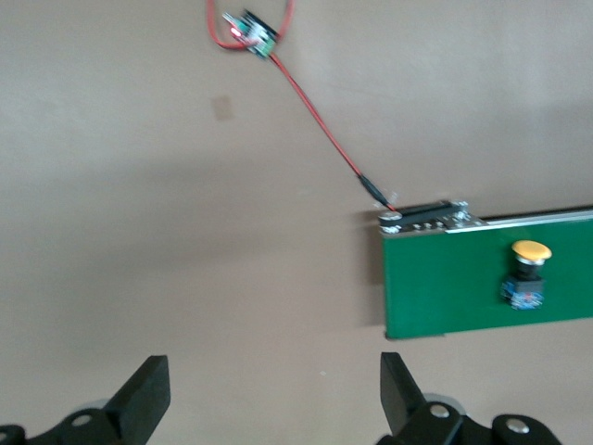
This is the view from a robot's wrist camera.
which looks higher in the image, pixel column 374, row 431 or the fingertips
the fingertips

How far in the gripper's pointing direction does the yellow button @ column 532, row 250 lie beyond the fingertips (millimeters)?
about 282 millimeters

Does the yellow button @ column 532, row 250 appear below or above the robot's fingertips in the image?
above

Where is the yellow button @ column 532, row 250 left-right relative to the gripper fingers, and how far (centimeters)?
30.0 centimeters right

